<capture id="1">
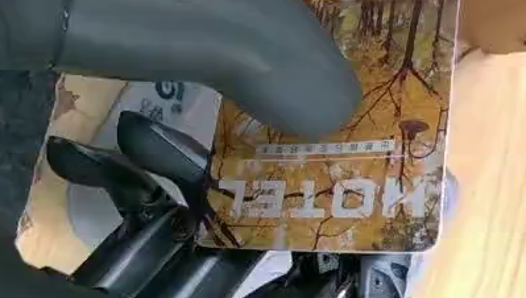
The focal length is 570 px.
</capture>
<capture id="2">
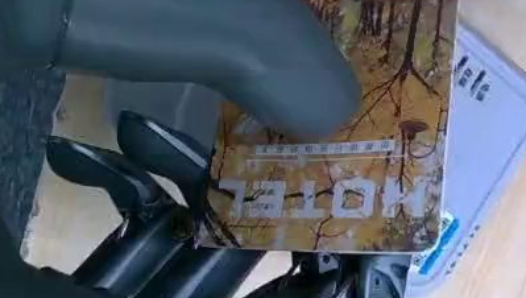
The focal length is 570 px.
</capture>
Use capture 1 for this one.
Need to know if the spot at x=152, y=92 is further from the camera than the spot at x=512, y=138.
No.
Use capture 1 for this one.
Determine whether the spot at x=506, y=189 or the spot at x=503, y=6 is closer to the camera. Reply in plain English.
It's the spot at x=503, y=6.
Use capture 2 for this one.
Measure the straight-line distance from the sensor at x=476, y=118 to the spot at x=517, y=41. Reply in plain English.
It comes to 3.8 centimetres.
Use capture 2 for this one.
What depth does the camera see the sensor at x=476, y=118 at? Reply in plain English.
It's roughly 18.6 centimetres from the lens.
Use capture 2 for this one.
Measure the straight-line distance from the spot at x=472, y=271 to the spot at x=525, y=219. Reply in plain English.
About 3.0 centimetres.
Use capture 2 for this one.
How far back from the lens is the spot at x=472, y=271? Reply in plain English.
20.8 centimetres or so.
